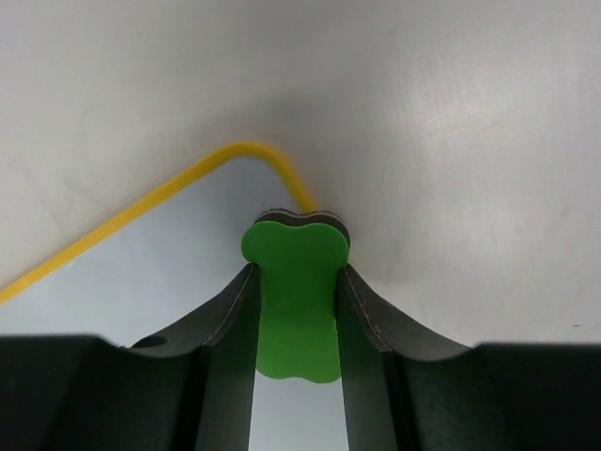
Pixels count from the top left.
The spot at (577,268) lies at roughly 14.8 cm from the camera.
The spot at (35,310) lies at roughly 19.9 cm from the camera.
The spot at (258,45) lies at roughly 13.5 cm from the camera.
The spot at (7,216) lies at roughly 18.0 cm from the camera.
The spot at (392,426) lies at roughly 6.5 cm from the camera.
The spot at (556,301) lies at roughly 15.4 cm from the camera.
